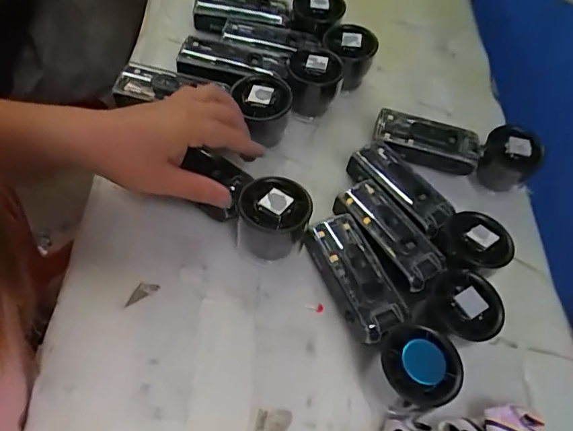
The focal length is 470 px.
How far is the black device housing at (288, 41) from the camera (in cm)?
53.7
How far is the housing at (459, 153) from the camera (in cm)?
49.6
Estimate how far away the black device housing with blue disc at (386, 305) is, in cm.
38.3
